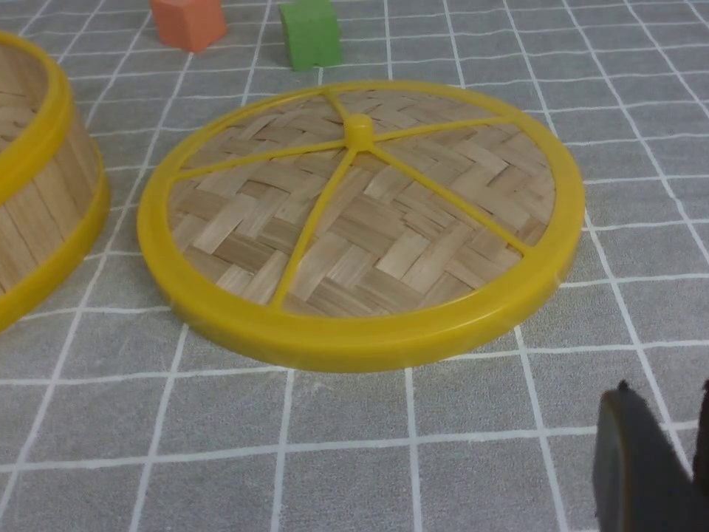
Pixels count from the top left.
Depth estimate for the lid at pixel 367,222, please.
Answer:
30.3 centimetres
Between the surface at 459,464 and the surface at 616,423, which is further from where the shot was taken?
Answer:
the surface at 459,464
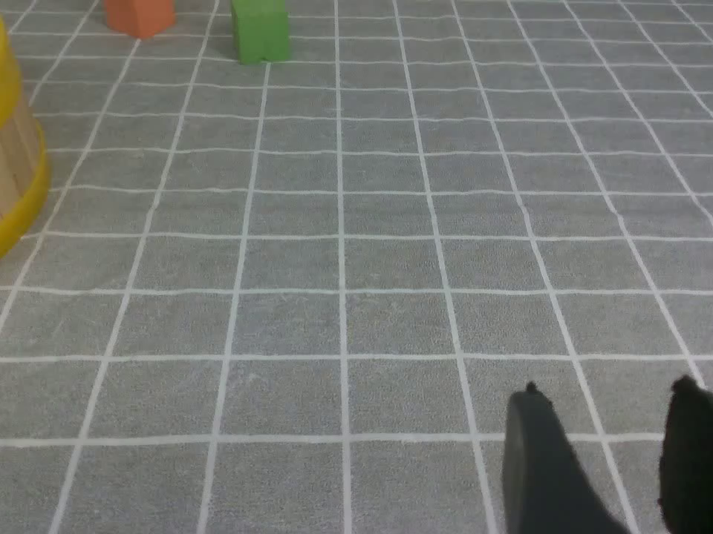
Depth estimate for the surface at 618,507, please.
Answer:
23.4 centimetres
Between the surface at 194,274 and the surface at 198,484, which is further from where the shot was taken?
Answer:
the surface at 194,274
